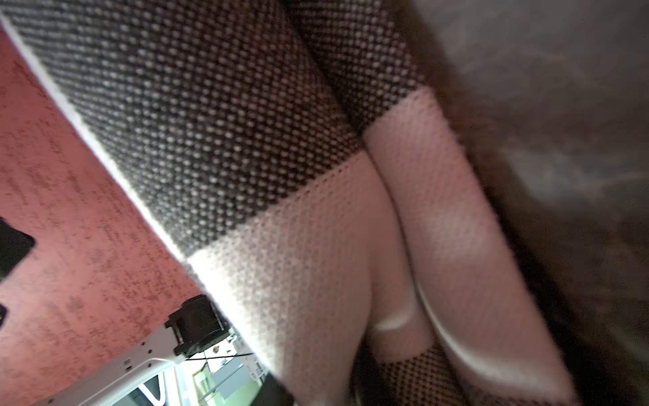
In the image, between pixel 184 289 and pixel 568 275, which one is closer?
pixel 568 275

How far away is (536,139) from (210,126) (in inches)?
2.74

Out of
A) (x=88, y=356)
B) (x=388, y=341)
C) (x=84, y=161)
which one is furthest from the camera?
(x=88, y=356)

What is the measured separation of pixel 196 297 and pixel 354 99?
51.8 cm

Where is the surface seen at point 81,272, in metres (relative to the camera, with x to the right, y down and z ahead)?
(-0.583, 0.166, 0.554)

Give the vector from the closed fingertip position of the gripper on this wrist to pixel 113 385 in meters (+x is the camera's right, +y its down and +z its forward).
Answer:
(-0.315, 0.212, 0.249)

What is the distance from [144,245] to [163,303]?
0.19 meters

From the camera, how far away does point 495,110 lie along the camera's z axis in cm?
5.1

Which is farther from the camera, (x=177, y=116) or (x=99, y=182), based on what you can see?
(x=99, y=182)

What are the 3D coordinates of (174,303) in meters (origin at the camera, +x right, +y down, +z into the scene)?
(-0.457, 0.304, 0.711)

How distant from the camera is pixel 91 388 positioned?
0.34 metres

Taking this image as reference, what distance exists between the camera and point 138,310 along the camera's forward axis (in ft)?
2.14

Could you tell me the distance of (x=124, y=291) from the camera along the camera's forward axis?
619 mm

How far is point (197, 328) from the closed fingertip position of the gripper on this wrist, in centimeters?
42.0

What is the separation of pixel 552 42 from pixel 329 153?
0.150 feet

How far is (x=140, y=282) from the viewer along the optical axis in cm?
63.8

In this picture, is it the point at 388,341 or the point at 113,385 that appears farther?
the point at 113,385

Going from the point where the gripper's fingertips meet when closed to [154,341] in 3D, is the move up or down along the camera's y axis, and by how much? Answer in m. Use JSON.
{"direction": "down", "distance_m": 0.178}

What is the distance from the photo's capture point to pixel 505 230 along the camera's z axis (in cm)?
6.2

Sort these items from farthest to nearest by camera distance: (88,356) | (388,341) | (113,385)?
(88,356), (113,385), (388,341)

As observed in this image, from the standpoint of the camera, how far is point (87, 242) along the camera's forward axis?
547 millimetres

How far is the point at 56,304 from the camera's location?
544mm

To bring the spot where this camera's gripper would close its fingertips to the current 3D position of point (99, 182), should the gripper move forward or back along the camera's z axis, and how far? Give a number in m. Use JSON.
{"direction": "forward", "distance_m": 0.440}

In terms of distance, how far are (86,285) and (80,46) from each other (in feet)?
2.56

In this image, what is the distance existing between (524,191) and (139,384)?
1.754 feet

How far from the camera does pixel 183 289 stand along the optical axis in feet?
2.35

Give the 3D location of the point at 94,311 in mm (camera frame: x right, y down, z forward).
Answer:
(-587, 270, 590)
